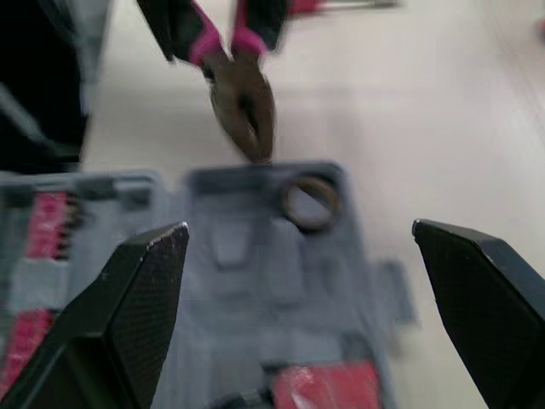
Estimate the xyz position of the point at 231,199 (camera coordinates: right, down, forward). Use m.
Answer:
(-0.033, -0.004, 0.240)

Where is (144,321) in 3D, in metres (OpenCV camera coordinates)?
(-0.027, 0.024, 0.068)

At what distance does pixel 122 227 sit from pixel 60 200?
0.149ft

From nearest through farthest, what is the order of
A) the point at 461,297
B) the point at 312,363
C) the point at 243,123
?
the point at 461,297 → the point at 243,123 → the point at 312,363

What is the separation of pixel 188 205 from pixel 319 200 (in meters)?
0.092

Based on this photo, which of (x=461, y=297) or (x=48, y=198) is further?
(x=48, y=198)

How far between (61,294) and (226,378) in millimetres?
113

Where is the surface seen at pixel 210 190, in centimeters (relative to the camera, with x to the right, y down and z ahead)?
(-4.8, -1.1, 24.1)

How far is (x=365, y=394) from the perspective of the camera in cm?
18.6

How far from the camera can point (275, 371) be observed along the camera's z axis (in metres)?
0.196

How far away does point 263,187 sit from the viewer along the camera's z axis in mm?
243

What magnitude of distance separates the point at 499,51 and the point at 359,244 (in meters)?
0.262

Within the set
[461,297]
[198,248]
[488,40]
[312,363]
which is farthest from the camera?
[488,40]

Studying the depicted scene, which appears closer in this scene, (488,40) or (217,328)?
(217,328)

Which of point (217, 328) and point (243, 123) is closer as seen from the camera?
point (243, 123)

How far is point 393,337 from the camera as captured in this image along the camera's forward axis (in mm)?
209

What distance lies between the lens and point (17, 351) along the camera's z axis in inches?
7.29

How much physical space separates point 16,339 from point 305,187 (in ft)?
0.653

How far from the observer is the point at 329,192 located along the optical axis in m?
0.242

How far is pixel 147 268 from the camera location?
71mm

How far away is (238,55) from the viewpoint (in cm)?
15.8

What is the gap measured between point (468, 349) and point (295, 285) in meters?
0.142

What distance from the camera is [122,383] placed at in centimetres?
6.1
